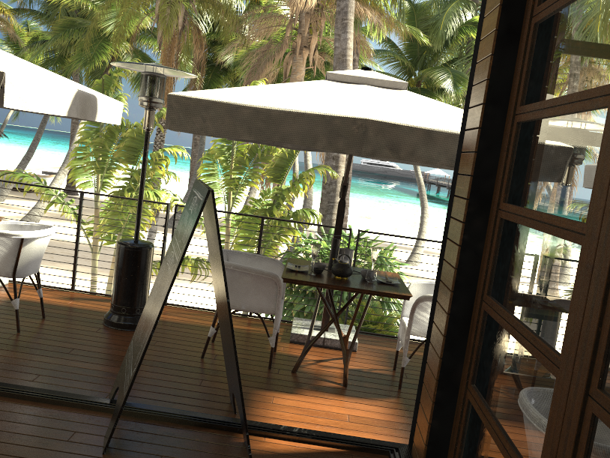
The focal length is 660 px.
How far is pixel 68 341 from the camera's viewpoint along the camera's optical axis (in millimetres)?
4945

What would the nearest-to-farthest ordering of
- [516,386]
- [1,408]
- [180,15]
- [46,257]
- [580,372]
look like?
1. [580,372]
2. [516,386]
3. [1,408]
4. [46,257]
5. [180,15]

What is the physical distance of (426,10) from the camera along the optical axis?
3288cm

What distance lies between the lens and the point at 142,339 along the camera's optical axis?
11.6 feet

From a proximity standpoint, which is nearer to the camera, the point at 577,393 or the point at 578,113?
the point at 577,393

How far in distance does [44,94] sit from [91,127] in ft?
26.0

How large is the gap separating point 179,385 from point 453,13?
29.5m

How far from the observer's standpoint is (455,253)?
340cm

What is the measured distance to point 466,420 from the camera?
329 centimetres

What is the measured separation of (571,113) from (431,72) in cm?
2873

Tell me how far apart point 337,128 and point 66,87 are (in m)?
2.24

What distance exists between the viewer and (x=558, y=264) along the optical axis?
2388 millimetres

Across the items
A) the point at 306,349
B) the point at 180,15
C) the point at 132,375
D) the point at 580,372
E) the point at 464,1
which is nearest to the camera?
the point at 580,372

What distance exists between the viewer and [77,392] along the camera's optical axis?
4031 millimetres

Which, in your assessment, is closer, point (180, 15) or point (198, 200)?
point (198, 200)

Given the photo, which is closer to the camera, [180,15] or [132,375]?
[132,375]

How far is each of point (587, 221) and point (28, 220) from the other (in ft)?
73.5

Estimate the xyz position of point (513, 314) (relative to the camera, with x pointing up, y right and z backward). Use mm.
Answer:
(-358, 873, -2807)

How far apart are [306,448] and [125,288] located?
7.77ft

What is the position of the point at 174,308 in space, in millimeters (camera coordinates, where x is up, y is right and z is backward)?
(-764, -1251, -6345)

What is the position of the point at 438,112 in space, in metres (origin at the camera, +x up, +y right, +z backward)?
(0.75, 0.85, -4.30)

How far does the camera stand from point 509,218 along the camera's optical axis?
119 inches

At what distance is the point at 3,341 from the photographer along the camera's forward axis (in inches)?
187
